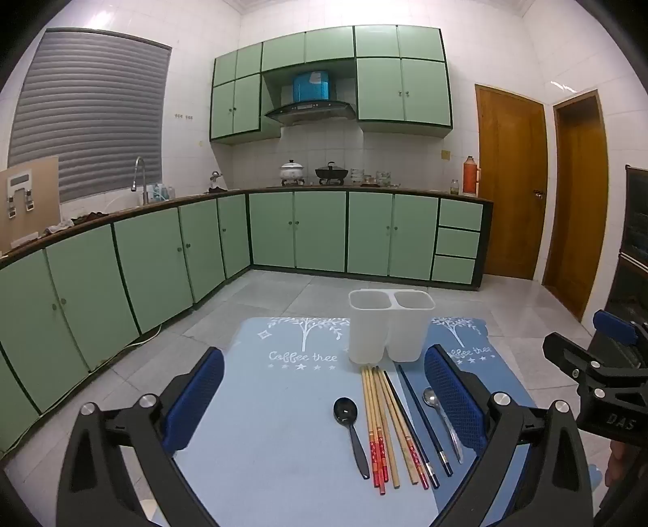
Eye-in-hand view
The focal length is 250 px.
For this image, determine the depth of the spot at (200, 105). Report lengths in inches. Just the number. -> 74.3
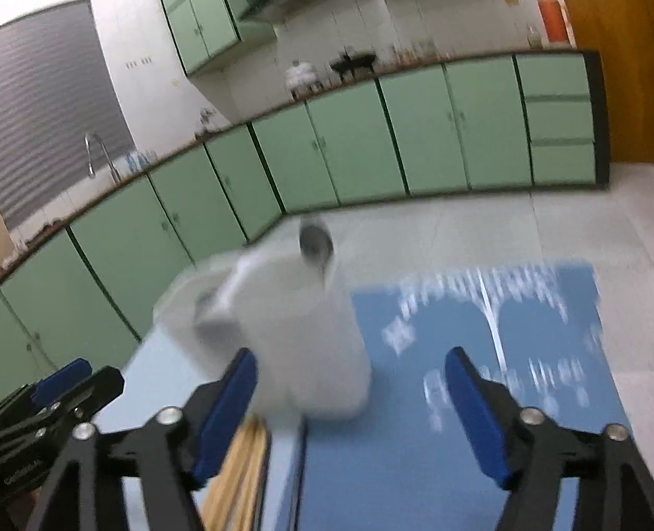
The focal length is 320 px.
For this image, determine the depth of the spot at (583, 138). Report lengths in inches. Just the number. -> 44.3
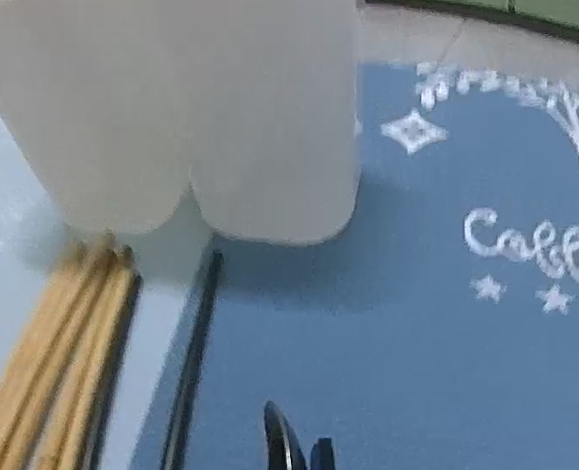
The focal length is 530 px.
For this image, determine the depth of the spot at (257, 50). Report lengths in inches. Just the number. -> 5.9
